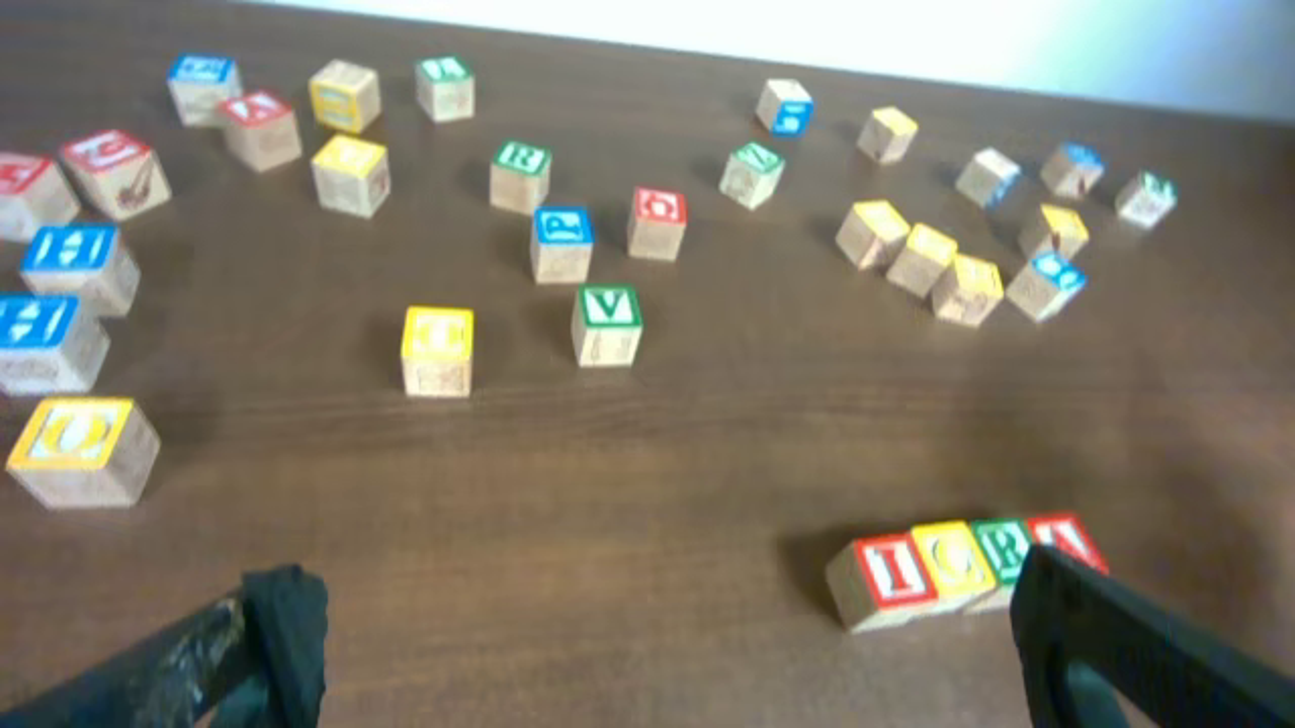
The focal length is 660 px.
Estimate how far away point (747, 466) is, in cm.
33.2
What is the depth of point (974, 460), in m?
0.365
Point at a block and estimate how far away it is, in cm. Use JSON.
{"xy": [83, 456], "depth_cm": 23.5}
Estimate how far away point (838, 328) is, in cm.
41.2
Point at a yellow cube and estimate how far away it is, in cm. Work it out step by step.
Location: (968, 286)
Edge pixels: (937, 282), (1001, 300)
Span in pixels = sqrt((1001 - 937)**2 + (300 - 282)**2) = 66 px
Real span ~ 4.1 cm
Depth = focal length * real span / span in pixels = 660 * 4.1 / 66 = 41.0 cm
